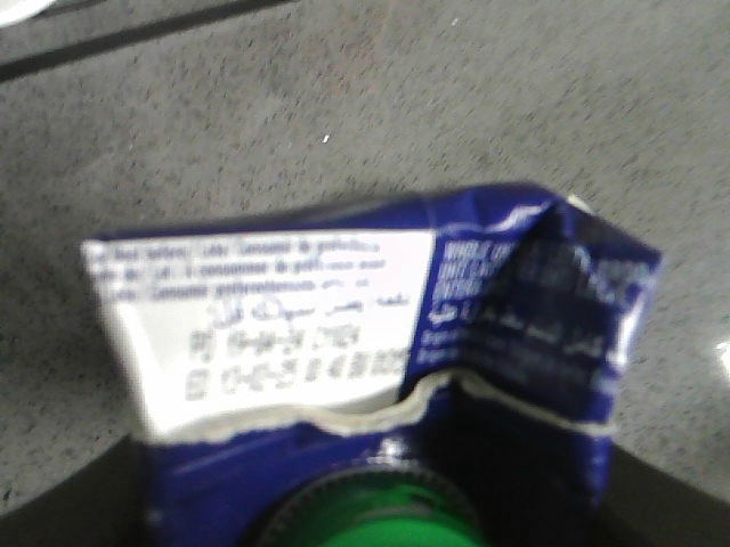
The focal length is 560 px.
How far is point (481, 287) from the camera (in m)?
0.07
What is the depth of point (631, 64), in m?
0.45
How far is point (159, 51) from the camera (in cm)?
35.4
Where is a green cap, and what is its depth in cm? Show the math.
Pixel: (381, 506)
Edges: (282, 506), (469, 506)
Size in the image = 469 - 282 = 187 px
Physical size ≈ 2.4 cm
Distance from the camera = focal length * physical size / size in the image = 560 * 2.4 / 187 = 7.2 cm
